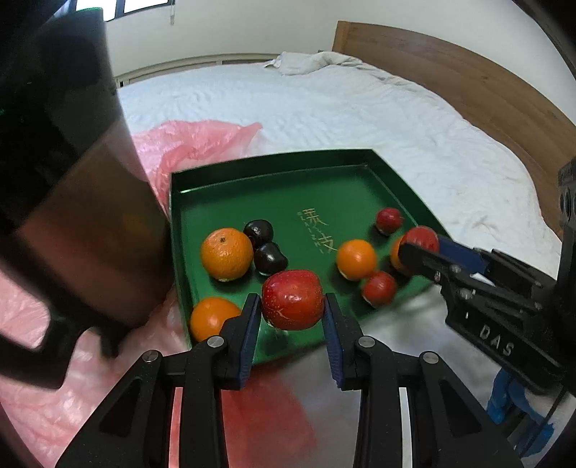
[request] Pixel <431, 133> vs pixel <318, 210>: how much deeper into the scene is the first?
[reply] Around 0.245 m.
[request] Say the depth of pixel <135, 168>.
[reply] Around 0.112 m.
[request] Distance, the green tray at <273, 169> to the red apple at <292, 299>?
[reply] Around 0.215 m.
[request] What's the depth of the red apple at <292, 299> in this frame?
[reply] Around 0.103 m.
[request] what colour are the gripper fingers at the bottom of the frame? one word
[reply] Black
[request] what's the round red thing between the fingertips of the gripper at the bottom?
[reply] It looks like a round red fruit, maybe a tomato or an apple.
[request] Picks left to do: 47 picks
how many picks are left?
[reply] 47 picks
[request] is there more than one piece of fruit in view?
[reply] Yes, there are several pieces of fruit in view.
